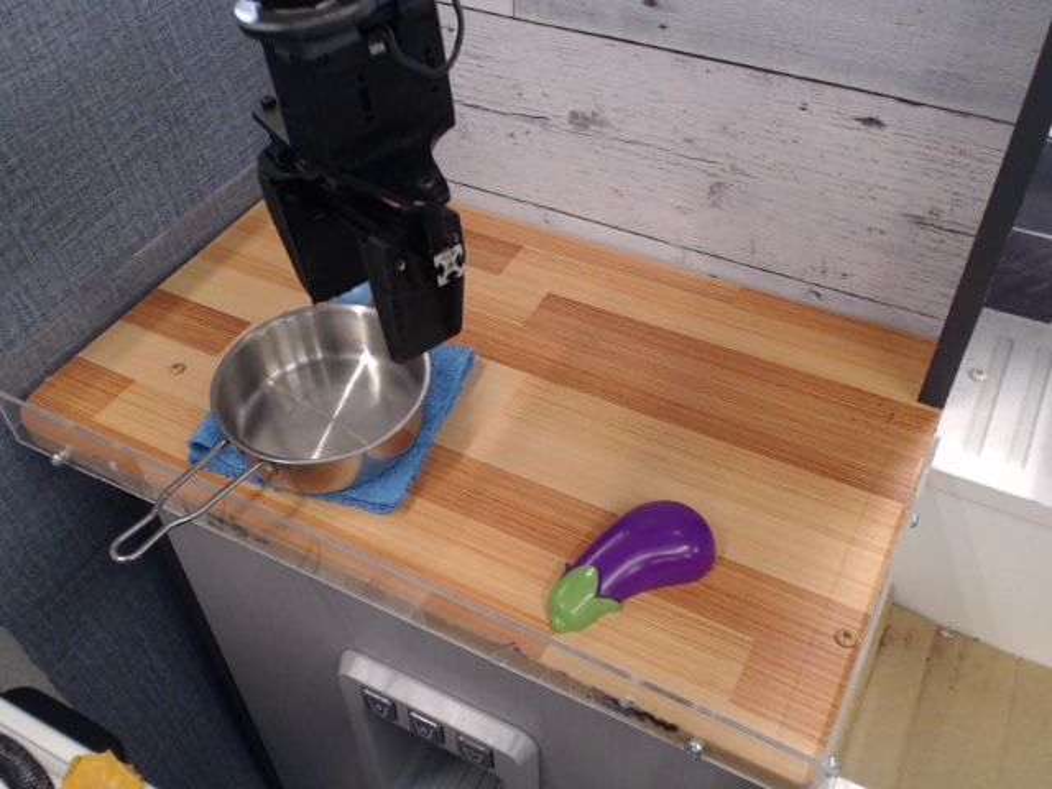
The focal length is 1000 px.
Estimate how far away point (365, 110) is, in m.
0.295
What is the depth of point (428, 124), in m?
0.311
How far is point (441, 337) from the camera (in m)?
0.331
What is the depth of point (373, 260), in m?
0.298
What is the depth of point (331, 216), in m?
0.331
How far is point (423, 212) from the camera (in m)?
0.284
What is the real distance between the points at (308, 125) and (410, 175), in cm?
3.5
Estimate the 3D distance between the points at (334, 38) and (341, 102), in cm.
1.8
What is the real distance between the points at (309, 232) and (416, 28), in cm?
8.7
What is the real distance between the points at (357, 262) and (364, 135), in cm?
7.7
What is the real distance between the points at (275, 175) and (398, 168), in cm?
6.2
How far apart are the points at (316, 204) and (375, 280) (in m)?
0.050
